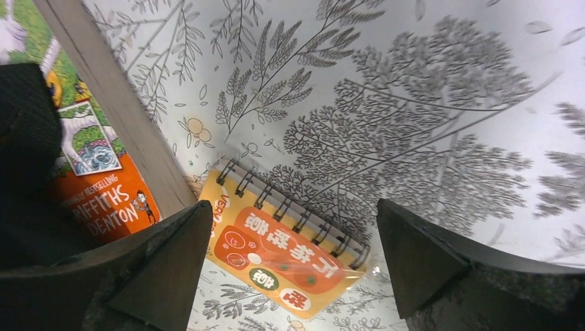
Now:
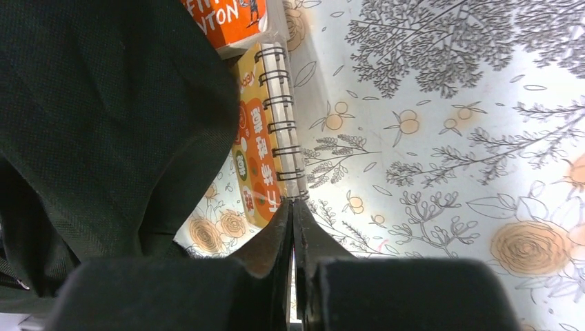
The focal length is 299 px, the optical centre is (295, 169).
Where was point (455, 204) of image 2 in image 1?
[380, 326]
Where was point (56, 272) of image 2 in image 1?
out of view
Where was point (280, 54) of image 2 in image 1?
hidden
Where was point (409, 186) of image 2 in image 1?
[338, 313]
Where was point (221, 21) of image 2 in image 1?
[125, 220]
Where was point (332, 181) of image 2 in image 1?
[271, 309]
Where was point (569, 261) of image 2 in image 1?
out of view
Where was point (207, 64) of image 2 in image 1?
hidden
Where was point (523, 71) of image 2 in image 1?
hidden
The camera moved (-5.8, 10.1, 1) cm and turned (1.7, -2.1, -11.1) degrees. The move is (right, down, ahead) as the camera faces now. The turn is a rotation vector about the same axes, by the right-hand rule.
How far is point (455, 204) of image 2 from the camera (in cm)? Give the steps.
In image 1: (380, 326)
Lens distortion: small
Corrected for the turn = (380, 326) rotated by (-1.7, 2.1, 11.1) degrees = (360, 354)
Shift in y = 354 - 204 = 150 px
Pixels from centre = 354 - 169 = 185 px
Depth = (focal length * move down - pixels from centre * move ahead) / shift = (299 * 10.1 - 185 * 1) / 150 = (3019.9 - 185) / 150 = 2834.9 / 150 = 18.9 cm
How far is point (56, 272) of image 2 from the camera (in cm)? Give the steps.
In image 1: out of view, so can't triangulate
Depth ~ 22.7 cm
